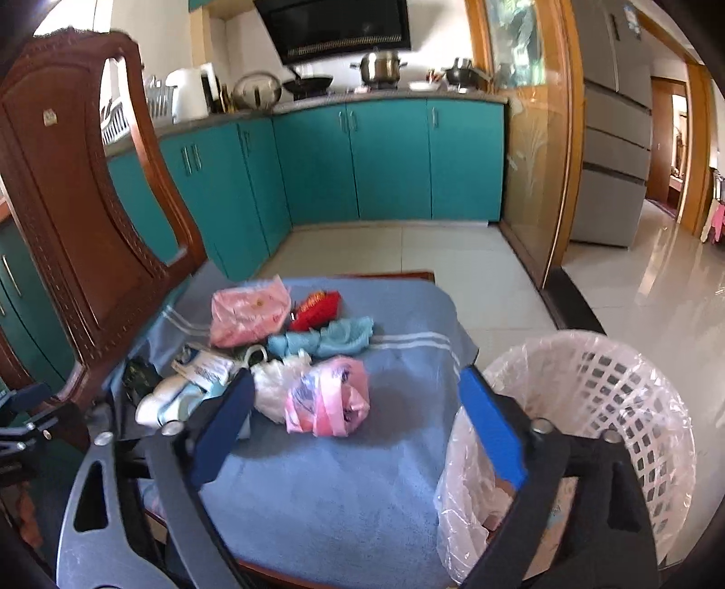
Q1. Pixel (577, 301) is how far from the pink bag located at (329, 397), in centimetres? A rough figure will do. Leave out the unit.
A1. 120

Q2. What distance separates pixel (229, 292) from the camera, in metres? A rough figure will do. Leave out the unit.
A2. 0.36

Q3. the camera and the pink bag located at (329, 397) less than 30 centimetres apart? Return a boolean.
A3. true

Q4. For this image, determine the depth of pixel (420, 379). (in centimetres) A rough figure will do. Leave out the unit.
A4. 27

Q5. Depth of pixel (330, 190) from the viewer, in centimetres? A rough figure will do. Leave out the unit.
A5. 153

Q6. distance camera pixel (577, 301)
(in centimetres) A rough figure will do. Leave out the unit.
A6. 92

